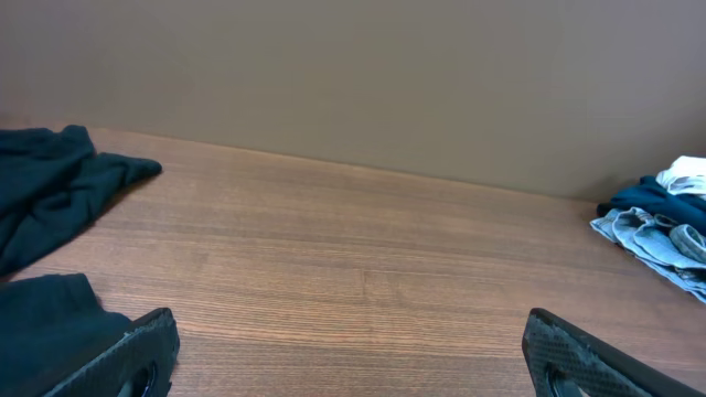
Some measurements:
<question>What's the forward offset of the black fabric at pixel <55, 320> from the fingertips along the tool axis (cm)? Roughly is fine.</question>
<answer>12 centimetres.</answer>
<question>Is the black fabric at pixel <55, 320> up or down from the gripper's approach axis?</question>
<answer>Down.</answer>
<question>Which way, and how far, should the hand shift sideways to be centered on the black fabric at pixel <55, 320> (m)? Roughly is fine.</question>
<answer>Left: 0.21 metres.</answer>
